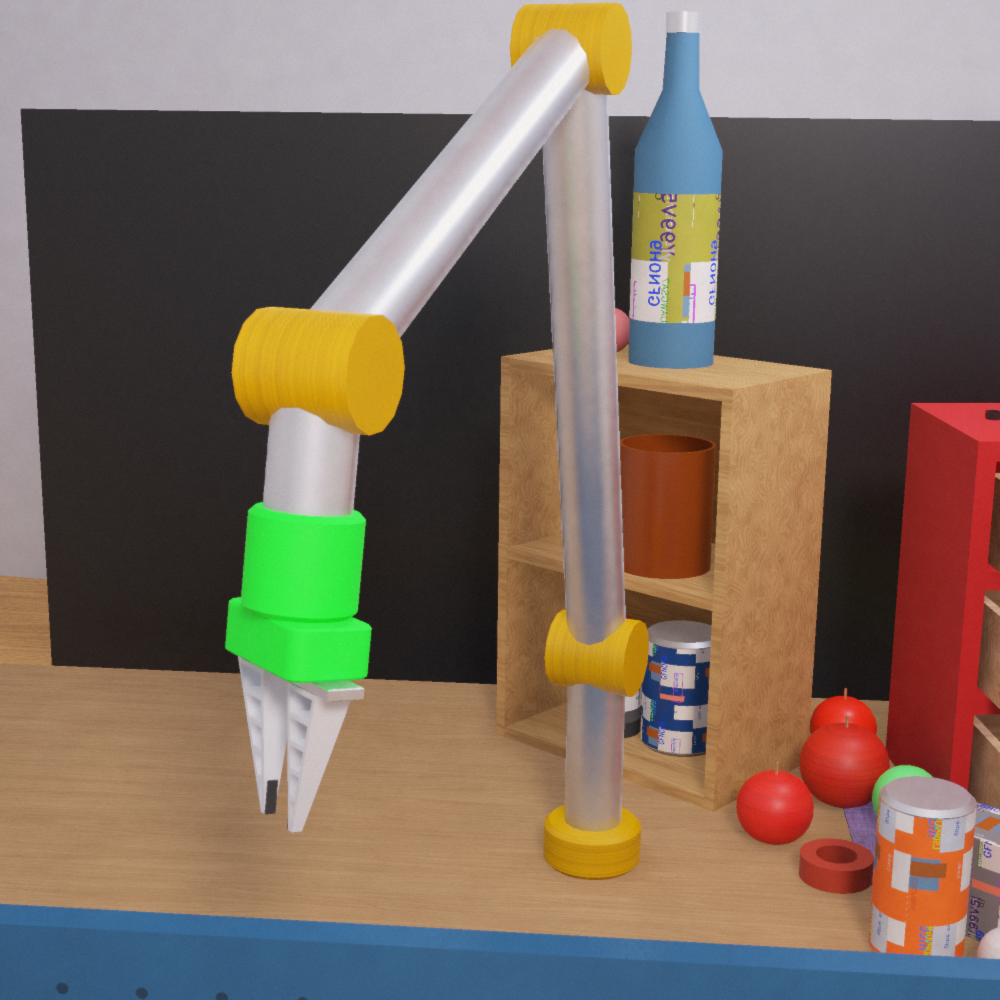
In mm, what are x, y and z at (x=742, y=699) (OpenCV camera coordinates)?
(209, 172, 1357)

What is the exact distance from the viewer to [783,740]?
1.421m

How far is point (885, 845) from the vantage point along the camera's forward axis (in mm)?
1093

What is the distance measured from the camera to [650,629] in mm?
1453

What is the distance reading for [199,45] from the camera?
388.2cm

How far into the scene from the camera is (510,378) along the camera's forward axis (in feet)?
4.696

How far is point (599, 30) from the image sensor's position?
1.007 metres

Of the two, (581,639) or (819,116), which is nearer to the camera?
(581,639)

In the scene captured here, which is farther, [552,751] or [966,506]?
[552,751]

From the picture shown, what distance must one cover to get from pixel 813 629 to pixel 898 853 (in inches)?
14.43

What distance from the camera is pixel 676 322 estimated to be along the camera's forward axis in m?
1.366

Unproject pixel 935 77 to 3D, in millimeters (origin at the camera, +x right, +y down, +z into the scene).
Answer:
(968, -939, 3496)

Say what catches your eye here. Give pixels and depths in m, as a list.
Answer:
- mug (667,505): 1.357 m

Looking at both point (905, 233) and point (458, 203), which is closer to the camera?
point (458, 203)

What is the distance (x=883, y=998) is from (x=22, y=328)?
12.396 feet

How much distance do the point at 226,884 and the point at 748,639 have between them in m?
0.479

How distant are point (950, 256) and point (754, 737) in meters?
0.612

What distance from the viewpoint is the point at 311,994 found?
0.778 m
